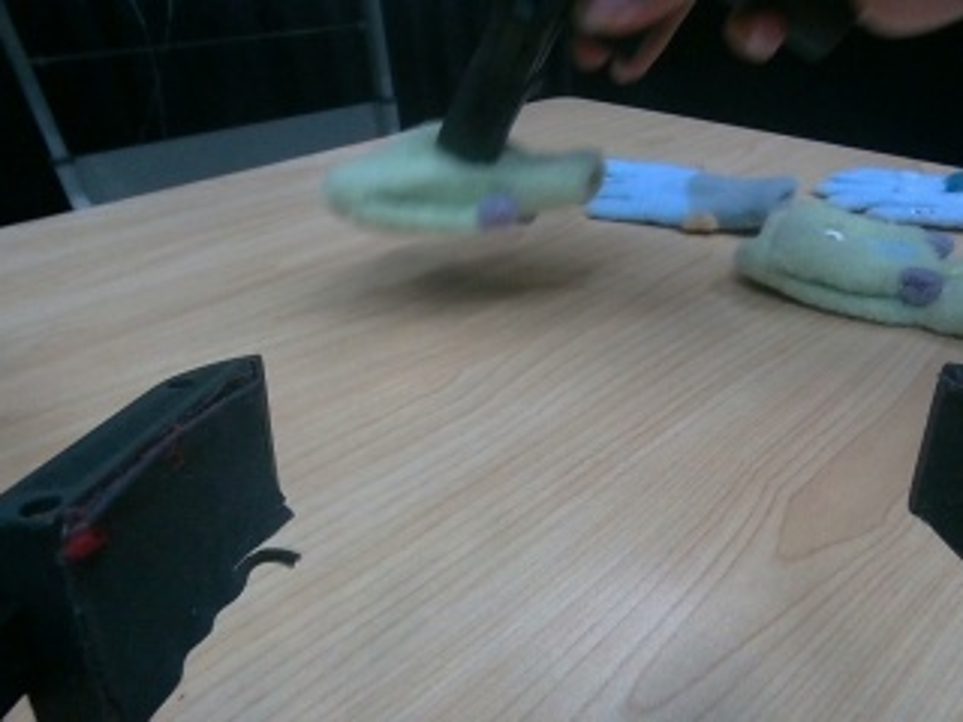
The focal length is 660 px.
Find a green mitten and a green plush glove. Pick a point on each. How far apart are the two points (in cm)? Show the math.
Green mitten: pixel (853, 263), depth ≈ 26.9 cm
Green plush glove: pixel (407, 188), depth ≈ 25.9 cm
Offset across the image ≈ 18.4 cm
Depth offset = 26.9 - 25.9 = 1.0 cm
Distance = √(offset across the image² + depth offset²) = √(18.4² + 1.0²) = 18.4 cm
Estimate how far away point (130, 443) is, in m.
0.066
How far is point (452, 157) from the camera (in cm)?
25.9
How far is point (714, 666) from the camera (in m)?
0.146
